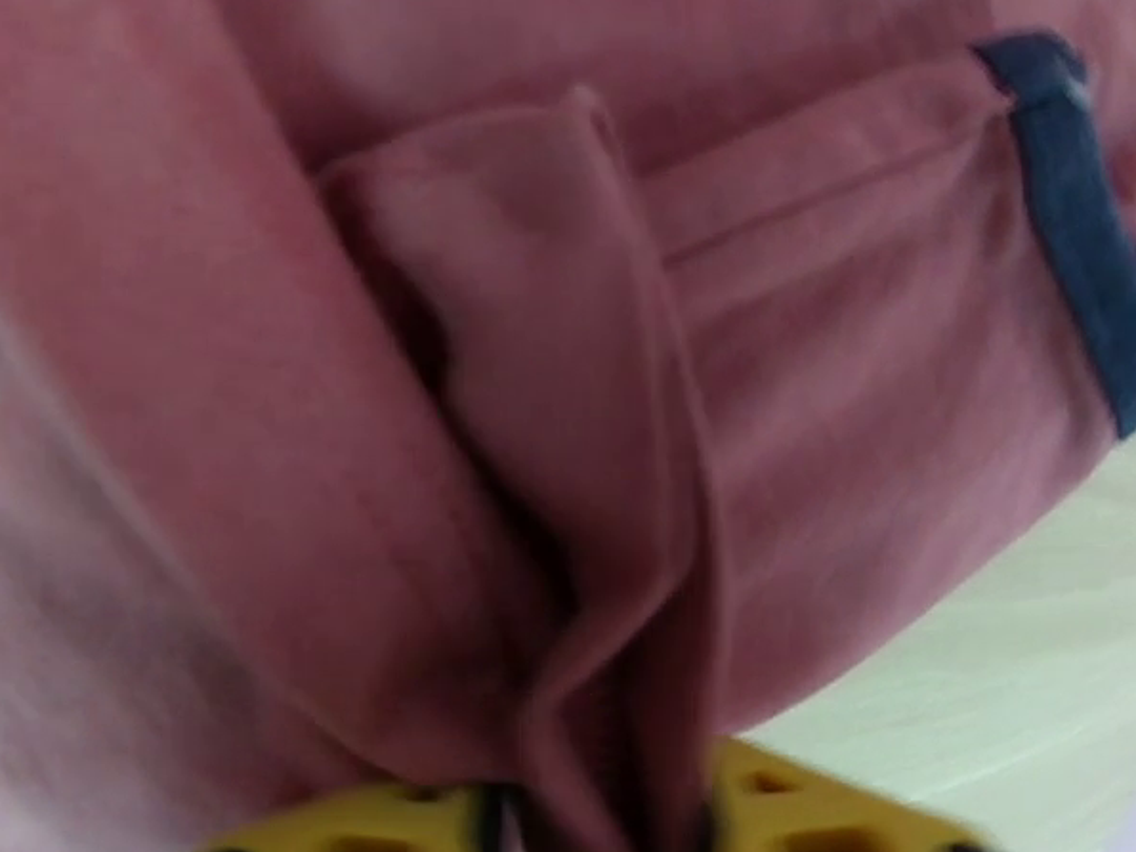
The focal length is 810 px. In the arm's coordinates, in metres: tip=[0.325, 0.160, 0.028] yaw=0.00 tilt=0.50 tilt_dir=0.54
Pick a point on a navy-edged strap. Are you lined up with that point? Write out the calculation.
Navy-edged strap: pixel (1096, 266)
Spot straight below the gripper: (601, 778)
Error right in the picture ≈ 0.081 m
Error up in the picture ≈ 0.061 m
Picture right, in the arm's axes = (cos(yaw), sin(yaw)) = (cos(0.00), sin(0.00)) = (1.000, 0.000)
Picture up, in the arm's axes = (-sin(yaw), cos(yaw)) = (0.000, 1.000)
Move = error right × picture right + error up × picture up = 0.081 × (1.000, 0.000) + 0.061 × (0.000, 1.000) = (0.081, 0.061) m
New position = tip + move = (0.325, 0.160) + (0.081, 0.061) = (0.406, 0.221) m
Distance to move = √(0.081² + 0.061²) = 0.101 m
Lined up (within 0.02 m)? 0.101 ≥ 0.02, so no
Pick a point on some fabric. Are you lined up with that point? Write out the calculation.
Fabric: pixel (451, 274)
Spot straight below the gripper: (601, 778)
Error right in the picture ≈ -0.014 m
Error up in the picture ≈ 0.061 m
Picture right, in the arm's axes = (cos(yaw), sin(yaw)) = (cos(0.00), sin(0.00)) = (1.000, 0.000)
Picture up, in the arm's axes = (-sin(yaw), cos(yaw)) = (0.000, 1.000)
Move = error right × picture right + error up × picture up = -0.014 × (1.000, 0.000) + 0.061 × (0.000, 1.000) = (-0.014, 0.061) m
New position = tip + move = (0.325, 0.160) + (-0.014, 0.061) = (0.311, 0.221) m
Distance to move = √((-0.014)² + 0.061²) = 0.063 m
Lined up (within 0.02 m)? 0.063 ≥ 0.02, so no
